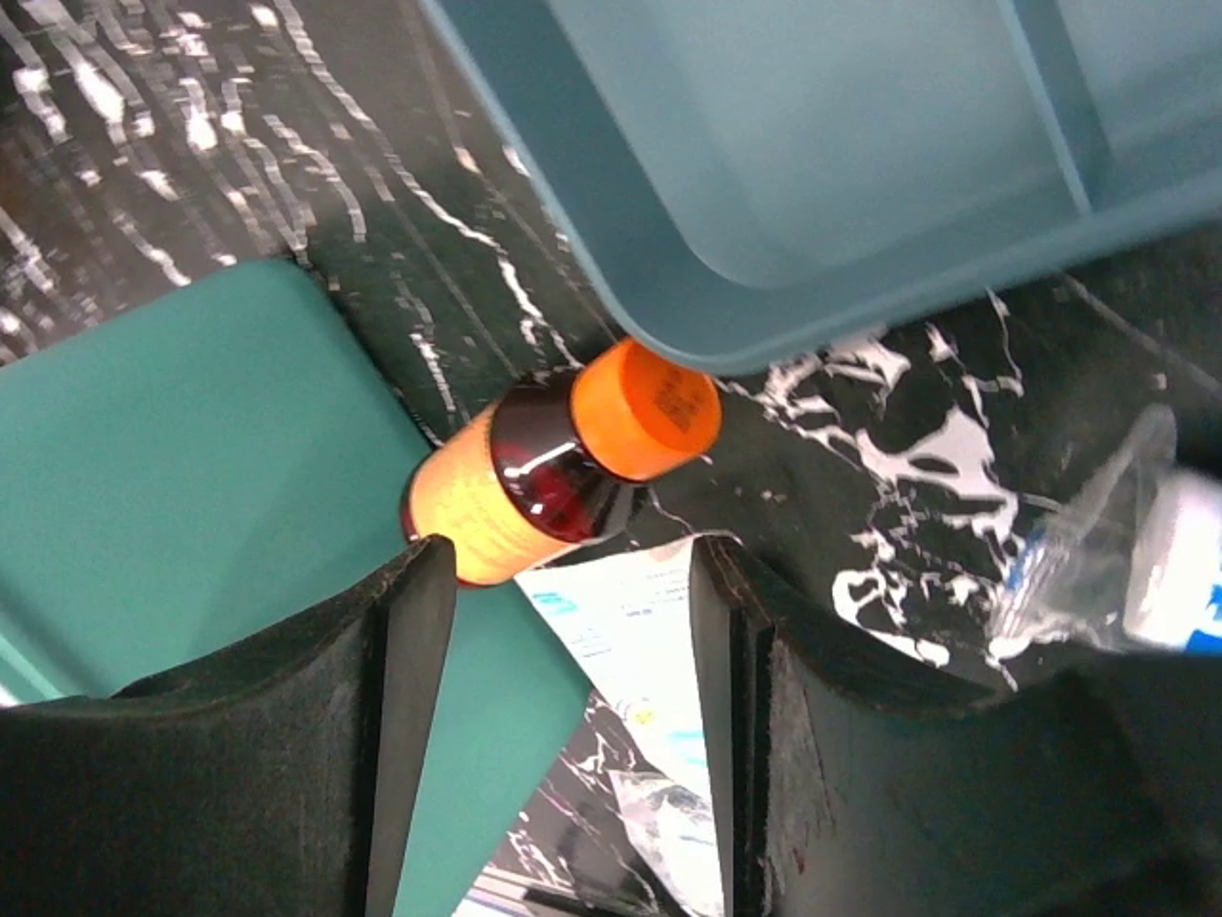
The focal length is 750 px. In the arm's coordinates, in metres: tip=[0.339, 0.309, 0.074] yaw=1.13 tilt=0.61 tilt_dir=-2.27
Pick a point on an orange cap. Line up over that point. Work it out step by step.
Orange cap: pixel (646, 415)
Where the gripper would land: (630, 486)
Offset right in the picture: about 0.002 m
Offset up in the picture: about 0.019 m
Picture right, in the arm's axes = (cos(yaw), sin(yaw)) = (cos(1.13), sin(1.13)) = (0.427, 0.904)
Picture up, in the arm's axes = (-sin(yaw), cos(yaw)) = (-0.904, 0.427)
Move = offset right * picture right + offset up * picture up = 0.002 * (0.427, 0.904) + 0.019 * (-0.904, 0.427) = (-0.016, 0.010) m
Goal = tip + move = (0.339, 0.309) + (-0.016, 0.010) = (0.323, 0.319) m
Length of the move = sqrt((-0.016)^2 + 0.010^2) = 0.019 m
Lined up before moving (within 0.02 m)? 0.019 < 0.02, so yes
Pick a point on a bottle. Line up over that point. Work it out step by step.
Bottle: pixel (545, 476)
Where the gripper would land: (630, 486)
Offset right in the picture: about -0.019 m
Offset up in the picture: about -0.002 m
Picture right, in the arm's axes = (cos(yaw), sin(yaw)) = (cos(1.13), sin(1.13)) = (0.427, 0.904)
Picture up, in the arm's axes = (-sin(yaw), cos(yaw)) = (-0.904, 0.427)
Move = offset right * picture right + offset up * picture up = -0.019 * (0.427, 0.904) + (-0.002) * (-0.904, 0.427) = (-0.006, -0.018) m
Goal = tip + move = (0.339, 0.309) + (-0.006, -0.018) = (0.333, 0.291) m
Length of the move = sqrt((-0.006)^2 + (-0.018)^2) = 0.019 m
Lined up before moving (within 0.02 m)? 0.019 < 0.02, so yes
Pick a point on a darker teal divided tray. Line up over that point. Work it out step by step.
Darker teal divided tray: pixel (774, 180)
Where the gripper would land: (630, 486)
Offset right in the picture: about 0.009 m
Offset up in the picture: about 0.058 m
Picture right, in the arm's axes = (cos(yaw), sin(yaw)) = (cos(1.13), sin(1.13)) = (0.427, 0.904)
Picture up, in the arm's axes = (-sin(yaw), cos(yaw)) = (-0.904, 0.427)
Move = offset right * picture right + offset up * picture up = 0.009 * (0.427, 0.904) + 0.058 * (-0.904, 0.427) = (-0.049, 0.033) m
Goal = tip + move = (0.339, 0.309) + (-0.049, 0.033) = (0.290, 0.342) m
Length of the move = sqrt((-0.049)^2 + 0.033^2) = 0.059 m
Lined up before moving (within 0.02 m)? 0.059 >= 0.02, so no
